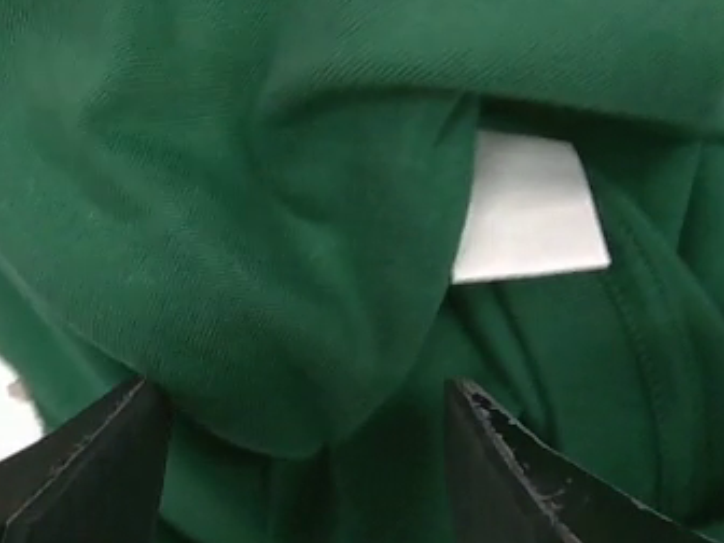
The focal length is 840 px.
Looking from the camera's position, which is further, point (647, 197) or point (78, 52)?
point (647, 197)

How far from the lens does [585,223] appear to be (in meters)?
0.15

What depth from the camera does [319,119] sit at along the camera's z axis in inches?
4.85

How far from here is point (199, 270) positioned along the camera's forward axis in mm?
128

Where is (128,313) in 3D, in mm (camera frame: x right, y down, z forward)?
(-36, 6, 130)

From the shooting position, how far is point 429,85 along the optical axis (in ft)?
0.37

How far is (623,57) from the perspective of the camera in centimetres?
11.0

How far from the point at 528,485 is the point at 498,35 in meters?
0.06

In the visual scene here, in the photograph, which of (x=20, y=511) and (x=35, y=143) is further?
(x=35, y=143)

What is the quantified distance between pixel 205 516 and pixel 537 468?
0.292 ft

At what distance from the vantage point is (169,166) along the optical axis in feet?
0.42

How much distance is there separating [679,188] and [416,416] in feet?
0.22

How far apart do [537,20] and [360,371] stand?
6.2cm

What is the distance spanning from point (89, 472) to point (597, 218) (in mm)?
105

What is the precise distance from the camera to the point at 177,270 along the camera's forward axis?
128mm

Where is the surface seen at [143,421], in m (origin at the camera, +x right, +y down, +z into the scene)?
(-0.034, 0.023, 0.129)

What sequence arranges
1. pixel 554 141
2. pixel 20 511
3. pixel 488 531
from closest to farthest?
1. pixel 20 511
2. pixel 488 531
3. pixel 554 141

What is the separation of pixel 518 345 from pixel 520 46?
79mm

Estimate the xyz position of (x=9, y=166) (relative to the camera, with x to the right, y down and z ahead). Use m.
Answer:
(-0.056, -0.017, 0.133)

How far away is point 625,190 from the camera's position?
162mm

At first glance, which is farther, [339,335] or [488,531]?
[339,335]

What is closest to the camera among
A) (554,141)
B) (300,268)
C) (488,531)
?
(488,531)

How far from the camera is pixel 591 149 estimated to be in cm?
15.7
